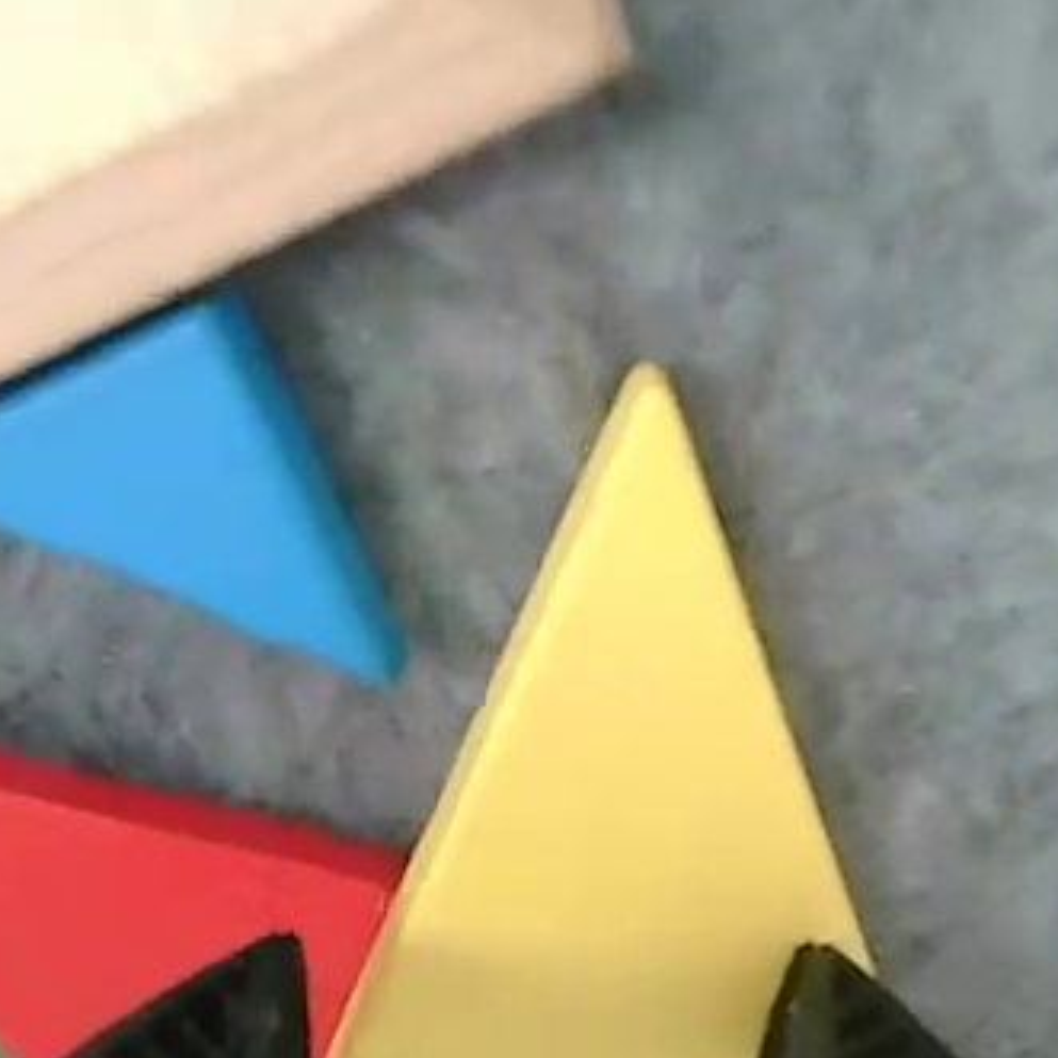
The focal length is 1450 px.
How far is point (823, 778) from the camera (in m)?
0.114
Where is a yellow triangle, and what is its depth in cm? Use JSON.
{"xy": [621, 877], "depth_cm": 11.5}
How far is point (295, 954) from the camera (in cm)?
12.2
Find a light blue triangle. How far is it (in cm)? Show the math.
Position in the image: (151, 455)
Endpoints: (132, 578), (246, 310)
Apparent size = √((246 - 132)² + (578 - 310)²) = 291 px
True size ≈ 2.2 cm
Depth = focal length · true size / apparent size = 1450 · 2.2 / 291 = 11.0 cm
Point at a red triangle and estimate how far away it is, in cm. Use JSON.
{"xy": [68, 893], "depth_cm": 12.9}
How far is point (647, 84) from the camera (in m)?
0.094
